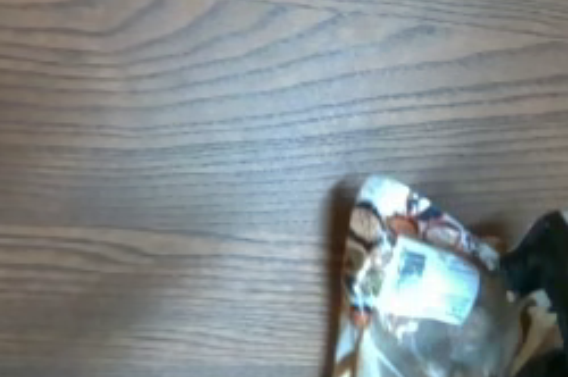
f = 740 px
To grasp the white barcode label @ (432, 278), the gripper must open about 3.6 cm.
The white barcode label @ (432, 278) lies at roughly 38.9 cm from the camera.
